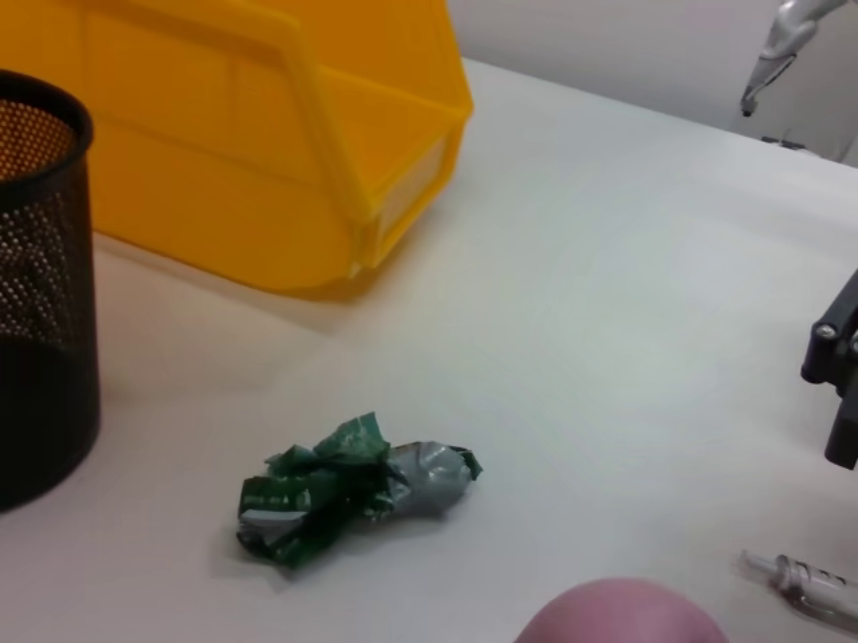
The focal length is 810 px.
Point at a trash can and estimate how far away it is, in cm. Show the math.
Position in the image: (48, 355)
Endpoints: (49, 86), (49, 488)
Apparent size = 488 - 86 = 402 px
Actual size ~ 12.0 cm
Depth = focal length * actual size / apparent size = 810 * 12.0 / 402 = 24.2 cm
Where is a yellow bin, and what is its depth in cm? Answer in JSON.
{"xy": [278, 137], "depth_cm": 30.2}
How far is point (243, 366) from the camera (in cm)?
31.3
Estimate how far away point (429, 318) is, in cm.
36.2
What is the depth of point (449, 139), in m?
0.40
